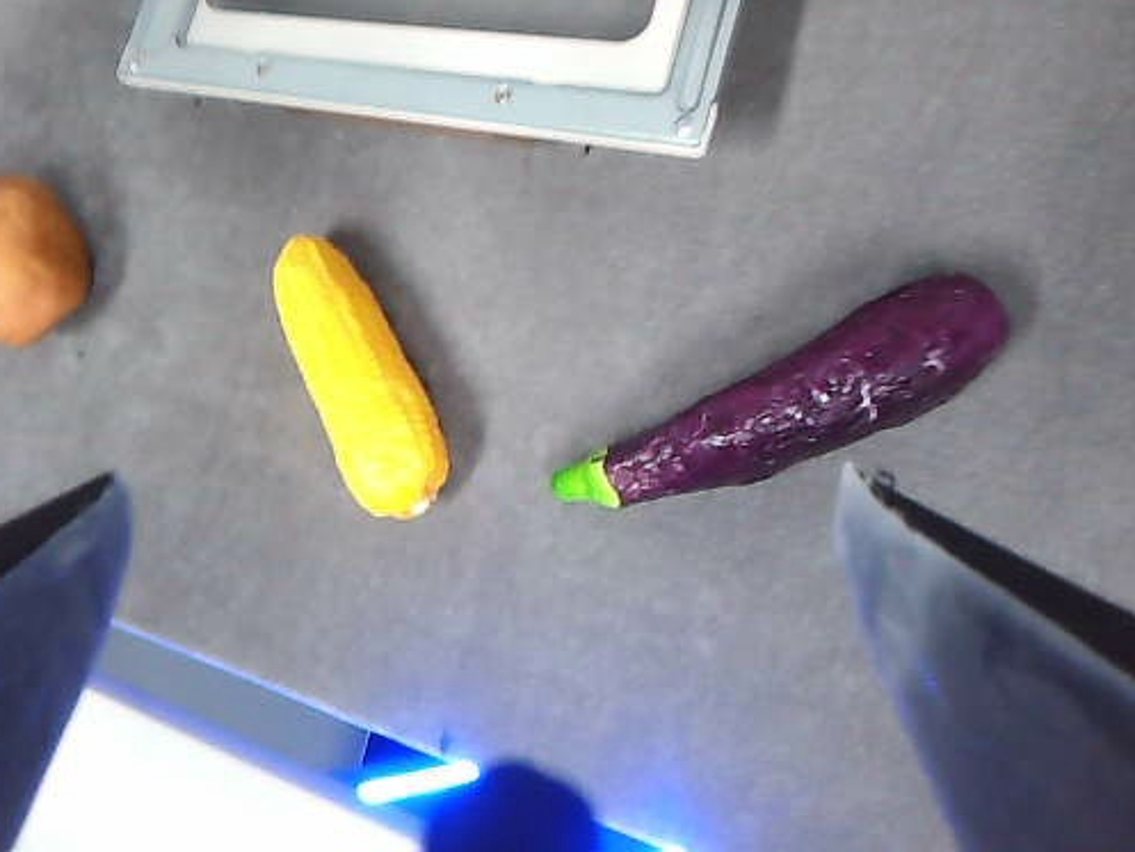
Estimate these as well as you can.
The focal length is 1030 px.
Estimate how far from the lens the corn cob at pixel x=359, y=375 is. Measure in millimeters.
417 millimeters

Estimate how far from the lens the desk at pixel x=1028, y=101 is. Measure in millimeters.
375 millimeters

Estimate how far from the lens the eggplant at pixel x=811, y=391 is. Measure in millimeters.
357 millimeters

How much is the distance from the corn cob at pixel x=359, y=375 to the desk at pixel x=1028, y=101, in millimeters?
272 millimeters

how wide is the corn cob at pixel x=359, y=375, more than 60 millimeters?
no

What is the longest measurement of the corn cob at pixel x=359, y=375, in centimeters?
13.3 centimeters

